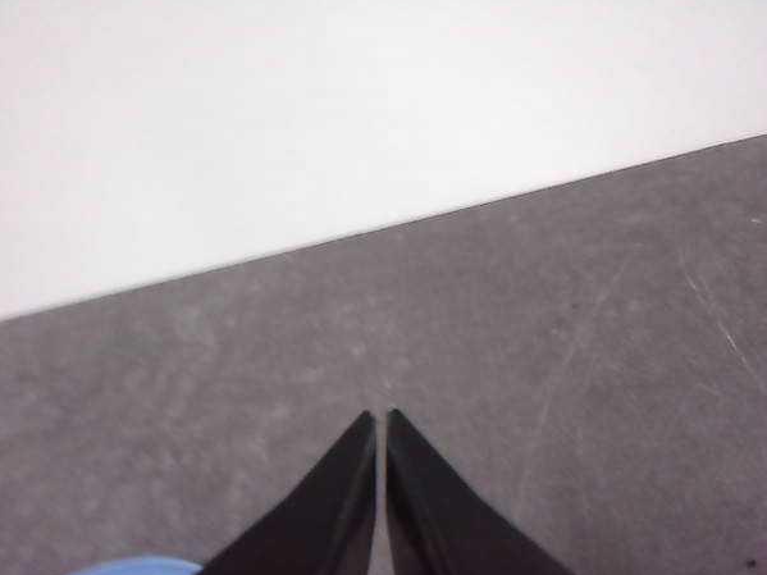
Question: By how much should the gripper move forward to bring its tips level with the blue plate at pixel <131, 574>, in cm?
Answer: Around 13.5 cm forward.

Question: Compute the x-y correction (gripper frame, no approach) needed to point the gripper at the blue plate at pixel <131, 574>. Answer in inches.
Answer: It's 5.3 in left and 7.3 in down.

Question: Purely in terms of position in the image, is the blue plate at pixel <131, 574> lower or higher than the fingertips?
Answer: The blue plate at pixel <131, 574> is lower in the image.

